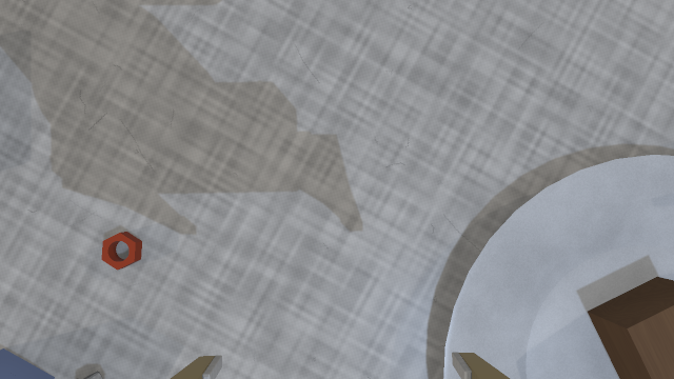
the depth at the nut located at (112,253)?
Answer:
22.7 centimeters
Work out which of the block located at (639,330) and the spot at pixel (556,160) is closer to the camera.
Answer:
the block located at (639,330)
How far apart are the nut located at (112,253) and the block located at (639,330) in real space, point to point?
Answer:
25.0 centimeters
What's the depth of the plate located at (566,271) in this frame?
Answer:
23.1 centimeters
